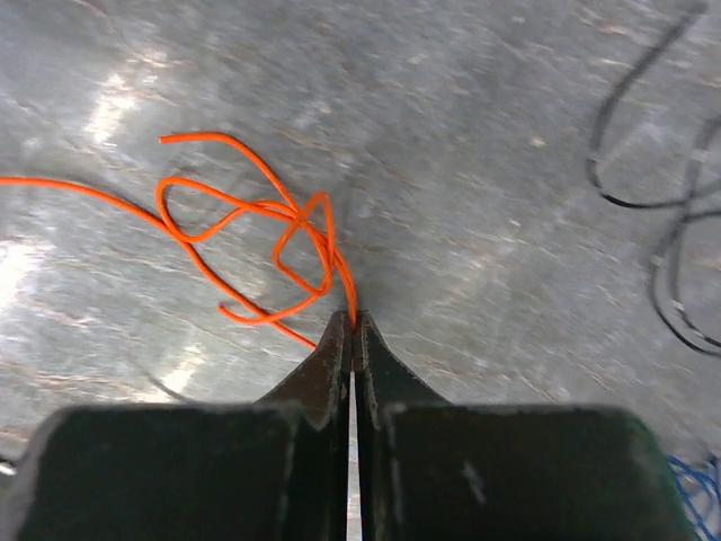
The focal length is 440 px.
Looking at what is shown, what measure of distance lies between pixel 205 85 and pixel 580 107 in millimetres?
106

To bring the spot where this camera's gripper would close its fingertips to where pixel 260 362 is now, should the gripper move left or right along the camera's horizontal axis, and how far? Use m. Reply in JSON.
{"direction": "left", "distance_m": 0.033}

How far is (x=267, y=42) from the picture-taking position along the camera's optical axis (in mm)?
113

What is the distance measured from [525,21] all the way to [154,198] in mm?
115

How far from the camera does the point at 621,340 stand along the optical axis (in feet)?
0.56

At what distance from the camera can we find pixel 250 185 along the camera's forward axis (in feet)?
0.43

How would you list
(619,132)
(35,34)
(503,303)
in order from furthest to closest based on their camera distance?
(503,303), (619,132), (35,34)

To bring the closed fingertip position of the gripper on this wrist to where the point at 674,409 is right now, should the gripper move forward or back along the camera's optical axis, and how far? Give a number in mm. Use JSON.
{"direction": "forward", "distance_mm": 41}

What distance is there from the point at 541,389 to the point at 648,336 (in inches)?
1.80

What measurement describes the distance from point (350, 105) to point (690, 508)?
0.26 metres

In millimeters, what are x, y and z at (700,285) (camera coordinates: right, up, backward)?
(126, -5, -161)

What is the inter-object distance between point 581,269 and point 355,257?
8.0 cm

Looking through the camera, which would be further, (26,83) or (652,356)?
(652,356)

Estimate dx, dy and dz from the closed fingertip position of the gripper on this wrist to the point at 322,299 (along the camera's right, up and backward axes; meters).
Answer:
(-0.010, 0.009, 0.000)

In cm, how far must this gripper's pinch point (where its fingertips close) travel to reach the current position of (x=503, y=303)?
5.5

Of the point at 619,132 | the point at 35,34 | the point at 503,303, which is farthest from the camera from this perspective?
the point at 503,303

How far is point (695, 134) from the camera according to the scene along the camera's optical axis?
135mm

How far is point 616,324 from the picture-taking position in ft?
0.54

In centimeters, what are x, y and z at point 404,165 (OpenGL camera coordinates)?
(1.4, 3.2, -13.1)

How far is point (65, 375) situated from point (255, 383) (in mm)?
66

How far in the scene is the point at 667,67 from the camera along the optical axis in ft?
0.41

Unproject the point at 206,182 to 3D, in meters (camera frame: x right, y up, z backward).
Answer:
(-0.044, 0.026, -0.128)

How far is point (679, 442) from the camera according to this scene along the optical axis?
7.92 inches

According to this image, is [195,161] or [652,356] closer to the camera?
[195,161]

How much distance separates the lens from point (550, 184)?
0.453 feet

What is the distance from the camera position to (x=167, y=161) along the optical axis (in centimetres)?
12.5
